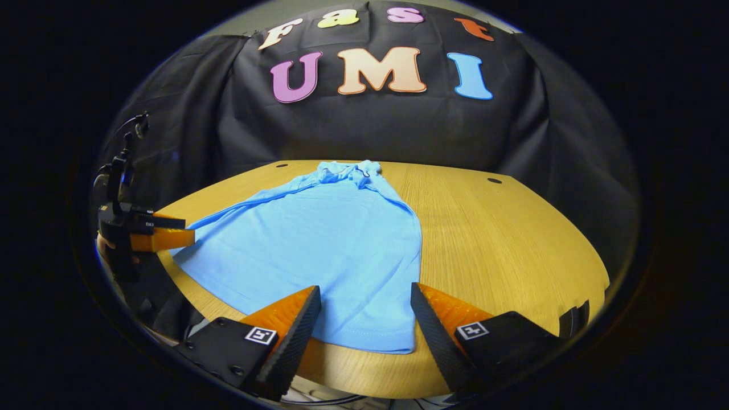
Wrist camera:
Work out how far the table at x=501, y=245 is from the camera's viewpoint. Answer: Approx. 20.2 centimetres.
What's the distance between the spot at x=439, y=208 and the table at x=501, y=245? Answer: Approx. 13.8 centimetres.
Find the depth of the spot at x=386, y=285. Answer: Approx. 16.5 centimetres.
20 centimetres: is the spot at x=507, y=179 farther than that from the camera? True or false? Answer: True.
